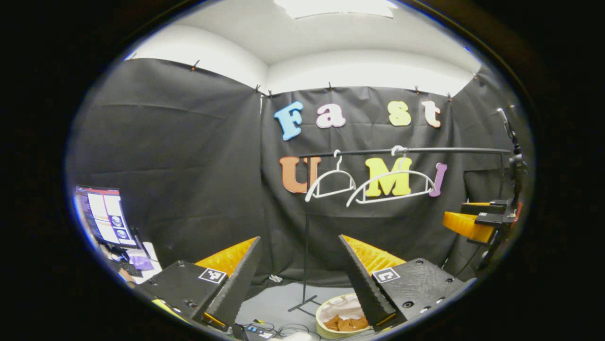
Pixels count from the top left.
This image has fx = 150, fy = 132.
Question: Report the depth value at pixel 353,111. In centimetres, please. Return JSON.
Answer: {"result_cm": 95.9}

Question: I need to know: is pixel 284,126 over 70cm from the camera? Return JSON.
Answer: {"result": true}

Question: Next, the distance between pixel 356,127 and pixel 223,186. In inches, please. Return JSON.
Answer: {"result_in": 37.6}

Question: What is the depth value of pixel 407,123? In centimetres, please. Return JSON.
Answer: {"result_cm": 83.6}

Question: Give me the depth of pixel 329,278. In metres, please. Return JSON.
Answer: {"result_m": 0.980}

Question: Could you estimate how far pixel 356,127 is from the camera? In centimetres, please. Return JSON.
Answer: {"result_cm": 95.4}

